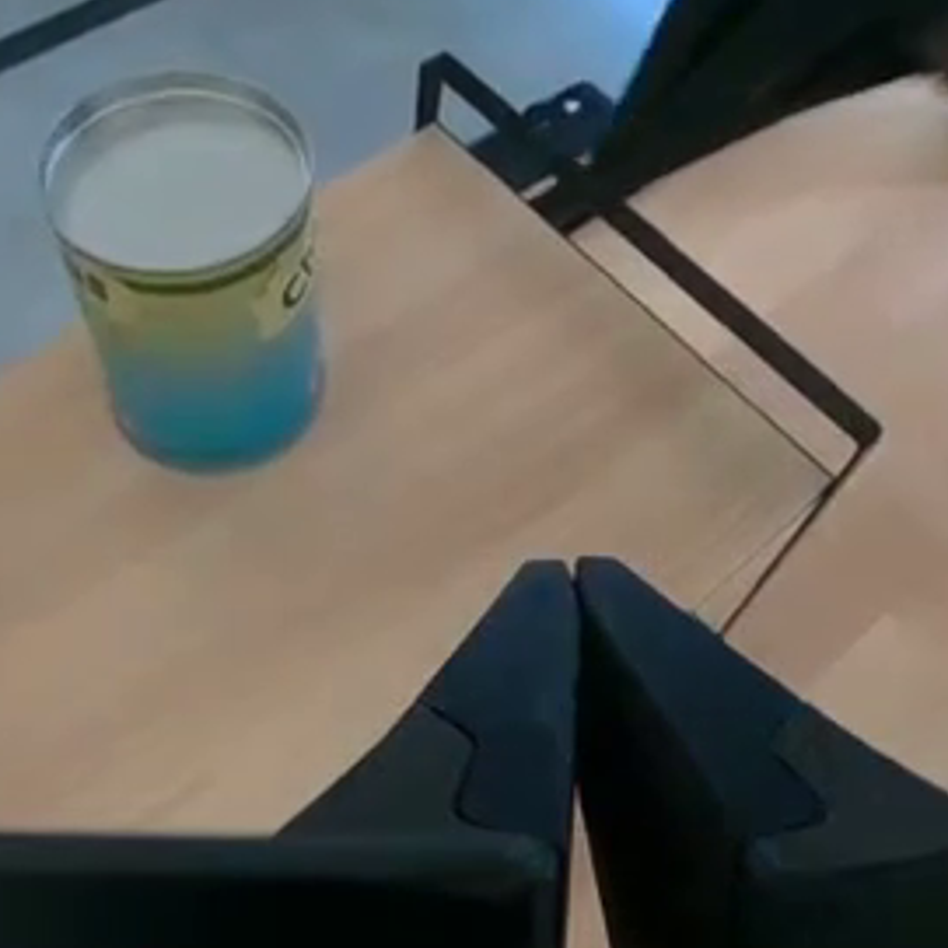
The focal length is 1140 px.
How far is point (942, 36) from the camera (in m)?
0.22
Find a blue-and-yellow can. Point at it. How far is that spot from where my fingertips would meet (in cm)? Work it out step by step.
Where the fingertips would meet: at (559, 609), depth ≈ 11.0 cm
Blue-and-yellow can: at (176, 169), depth ≈ 28.6 cm
Forward = object depth - fingertip depth = 28.6 - 11.0 = 17.6 cm
Right of the fingertips ≈ -8.0 cm
Down from the fingertips ≈ -8.0 cm
Total distance = √(forward² + right² + down²) = √(17.6² + (-8.0)² + (-8.0)²) = 20.9 cm
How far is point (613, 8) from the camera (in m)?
2.08
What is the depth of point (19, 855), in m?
0.04
